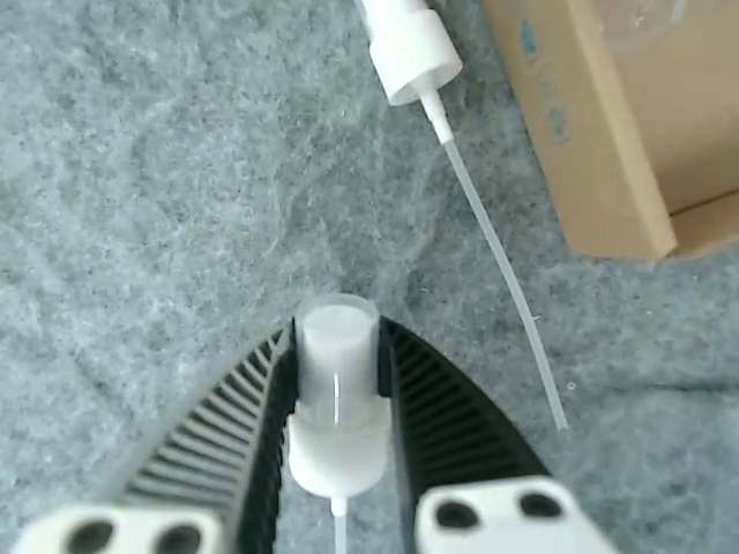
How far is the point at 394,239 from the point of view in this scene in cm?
15.8

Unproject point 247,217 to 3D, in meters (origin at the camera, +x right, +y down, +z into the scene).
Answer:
(-0.037, -0.019, 0.159)

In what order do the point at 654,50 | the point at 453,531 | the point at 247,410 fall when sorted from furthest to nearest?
the point at 654,50 → the point at 247,410 → the point at 453,531

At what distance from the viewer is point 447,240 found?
157 millimetres

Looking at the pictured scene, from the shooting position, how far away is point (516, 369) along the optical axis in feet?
0.522

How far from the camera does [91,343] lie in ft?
0.540

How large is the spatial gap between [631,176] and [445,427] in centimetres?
6.5

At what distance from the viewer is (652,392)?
0.158 m

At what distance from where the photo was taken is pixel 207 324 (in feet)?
0.532

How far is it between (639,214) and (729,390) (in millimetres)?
84

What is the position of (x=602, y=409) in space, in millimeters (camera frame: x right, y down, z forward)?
(71, 39, 159)

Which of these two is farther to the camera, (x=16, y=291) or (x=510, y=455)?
(x=16, y=291)

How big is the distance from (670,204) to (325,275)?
104 millimetres

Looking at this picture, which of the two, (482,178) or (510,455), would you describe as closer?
(510,455)

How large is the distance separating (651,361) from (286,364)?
0.363 feet

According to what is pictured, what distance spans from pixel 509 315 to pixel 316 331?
6.6 centimetres

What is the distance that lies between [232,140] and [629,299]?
0.129 m

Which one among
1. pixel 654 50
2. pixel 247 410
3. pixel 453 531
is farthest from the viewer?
pixel 654 50

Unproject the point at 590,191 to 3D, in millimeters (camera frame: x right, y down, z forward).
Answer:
(55, -22, 129)

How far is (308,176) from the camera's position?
15.8 cm

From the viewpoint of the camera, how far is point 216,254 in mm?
160

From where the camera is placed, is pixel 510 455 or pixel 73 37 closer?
pixel 510 455

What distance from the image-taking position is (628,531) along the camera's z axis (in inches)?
6.34
